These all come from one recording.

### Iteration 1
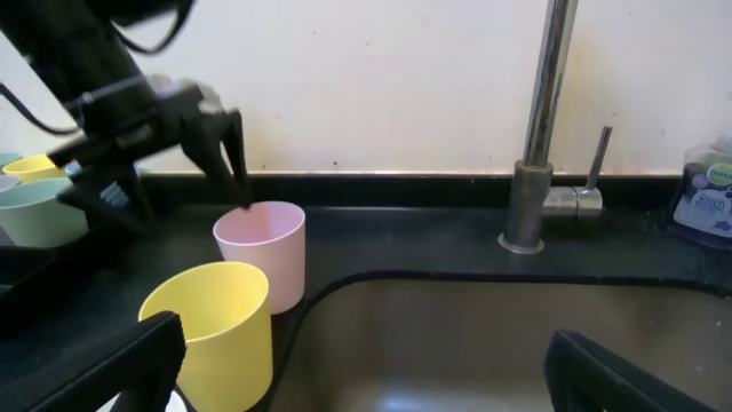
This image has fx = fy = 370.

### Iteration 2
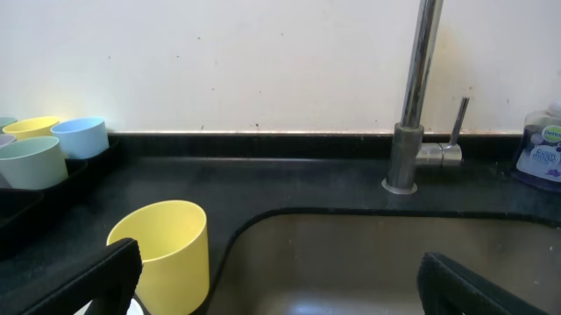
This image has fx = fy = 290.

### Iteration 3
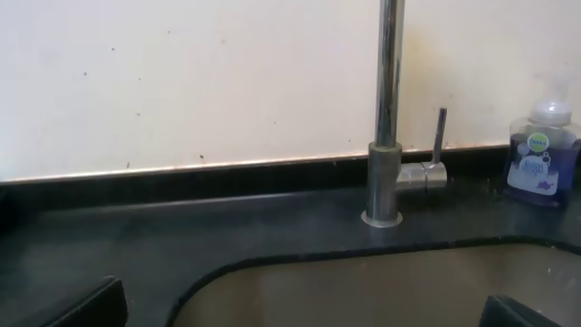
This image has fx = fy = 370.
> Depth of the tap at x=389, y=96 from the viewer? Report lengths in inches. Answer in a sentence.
From the viewpoint of this photo, the tap at x=389, y=96 is 13.9 inches away.
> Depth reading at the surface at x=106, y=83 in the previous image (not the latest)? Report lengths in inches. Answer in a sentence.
The surface at x=106, y=83 in the previous image (not the latest) lies at roughly 18.0 inches from the camera.
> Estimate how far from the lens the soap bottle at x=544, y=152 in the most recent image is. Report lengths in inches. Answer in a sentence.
From where the picture was taken, the soap bottle at x=544, y=152 in the most recent image is about 14.8 inches away.
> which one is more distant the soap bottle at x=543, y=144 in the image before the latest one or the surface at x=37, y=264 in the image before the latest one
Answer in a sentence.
Between the soap bottle at x=543, y=144 in the image before the latest one and the surface at x=37, y=264 in the image before the latest one, the object deeper in the scene is the soap bottle at x=543, y=144 in the image before the latest one.
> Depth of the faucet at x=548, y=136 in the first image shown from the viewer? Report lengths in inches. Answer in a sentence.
Relative to the camera, the faucet at x=548, y=136 in the first image shown sits at a depth of 13.2 inches.
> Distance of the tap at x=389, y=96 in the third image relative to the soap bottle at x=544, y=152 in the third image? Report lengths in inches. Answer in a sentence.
From the soap bottle at x=544, y=152 in the third image to the tap at x=389, y=96 in the third image it is 7.2 inches.
